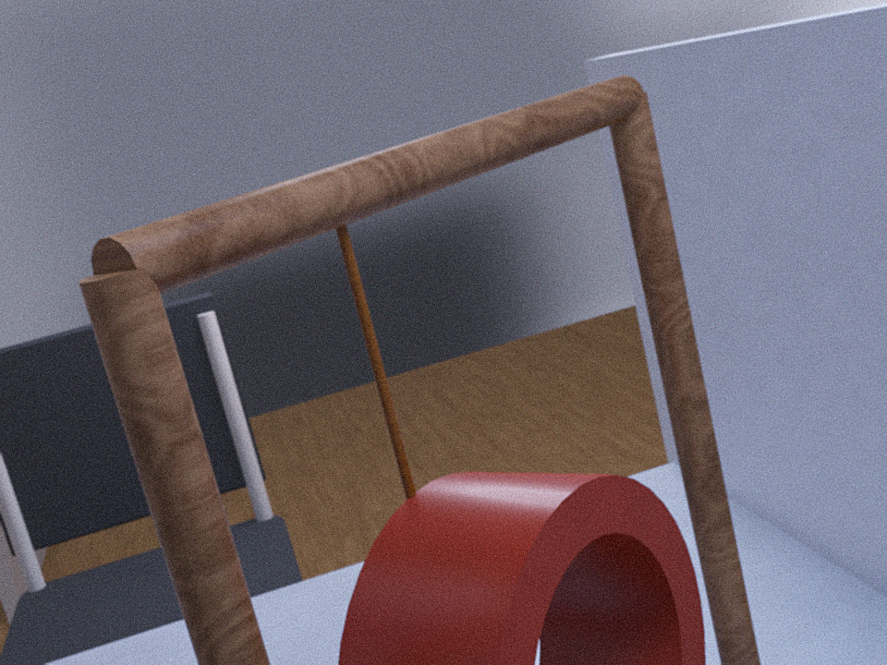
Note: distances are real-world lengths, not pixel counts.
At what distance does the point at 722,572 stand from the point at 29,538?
1.659 meters

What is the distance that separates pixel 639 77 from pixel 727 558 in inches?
16.17

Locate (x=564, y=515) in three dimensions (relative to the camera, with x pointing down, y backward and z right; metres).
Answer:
(0.045, -0.290, 0.030)

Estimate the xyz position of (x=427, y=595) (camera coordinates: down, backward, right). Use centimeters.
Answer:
(6.3, -28.5, -0.4)

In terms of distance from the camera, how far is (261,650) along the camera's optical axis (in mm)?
266

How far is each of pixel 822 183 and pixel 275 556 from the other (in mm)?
1353

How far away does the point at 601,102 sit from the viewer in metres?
0.393

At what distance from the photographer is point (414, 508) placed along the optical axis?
31.2cm

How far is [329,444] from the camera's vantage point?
395.9cm

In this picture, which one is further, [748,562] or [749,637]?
[748,562]

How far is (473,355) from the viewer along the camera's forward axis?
4.686 m

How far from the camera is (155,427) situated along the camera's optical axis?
0.249 meters

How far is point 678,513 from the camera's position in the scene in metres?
0.821

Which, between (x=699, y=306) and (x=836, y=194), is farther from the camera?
(x=699, y=306)

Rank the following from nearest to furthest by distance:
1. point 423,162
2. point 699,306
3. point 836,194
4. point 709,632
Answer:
point 423,162 → point 836,194 → point 709,632 → point 699,306

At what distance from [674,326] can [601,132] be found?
46.2 cm

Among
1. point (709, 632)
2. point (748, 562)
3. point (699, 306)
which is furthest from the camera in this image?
point (699, 306)

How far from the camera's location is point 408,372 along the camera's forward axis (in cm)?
466.1

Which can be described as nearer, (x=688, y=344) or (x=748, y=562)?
(x=688, y=344)

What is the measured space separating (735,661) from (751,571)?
265 mm

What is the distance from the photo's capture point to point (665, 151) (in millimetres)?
766

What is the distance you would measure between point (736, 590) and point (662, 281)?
0.125 metres

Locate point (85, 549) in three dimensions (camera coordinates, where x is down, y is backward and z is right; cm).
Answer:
(64.3, -351.3, -106.3)
